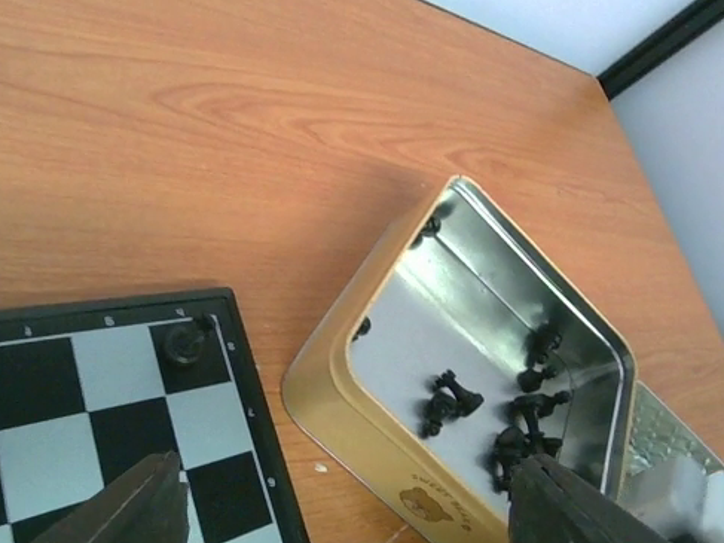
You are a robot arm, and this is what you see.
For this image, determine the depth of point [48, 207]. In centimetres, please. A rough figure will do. ~26 centimetres
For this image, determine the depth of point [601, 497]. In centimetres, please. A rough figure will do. ~7 centimetres
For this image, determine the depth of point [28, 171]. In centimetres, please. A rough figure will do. ~27 centimetres
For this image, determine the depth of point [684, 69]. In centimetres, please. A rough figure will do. ~75 centimetres
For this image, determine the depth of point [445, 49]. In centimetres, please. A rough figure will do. ~56 centimetres
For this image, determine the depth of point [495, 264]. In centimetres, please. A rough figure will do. ~41 centimetres
